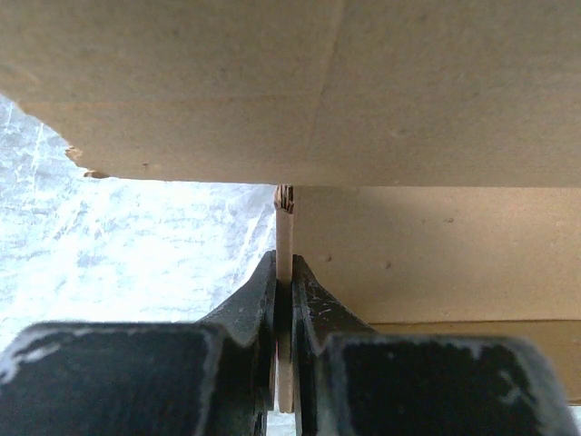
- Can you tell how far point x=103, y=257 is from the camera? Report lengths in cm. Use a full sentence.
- The z-distance from the camera to point x=103, y=257 is 25.6 cm.
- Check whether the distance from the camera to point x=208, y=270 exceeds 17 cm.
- Yes.
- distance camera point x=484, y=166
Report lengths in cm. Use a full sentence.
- Point x=484, y=166 sits 9.2 cm from the camera.
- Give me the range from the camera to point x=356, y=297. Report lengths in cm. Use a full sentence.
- As far as I can tell, point x=356, y=297 is 17.9 cm from the camera.
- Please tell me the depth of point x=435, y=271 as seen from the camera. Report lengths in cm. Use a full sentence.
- In camera coordinates, point x=435, y=271 has a depth of 17.3 cm.
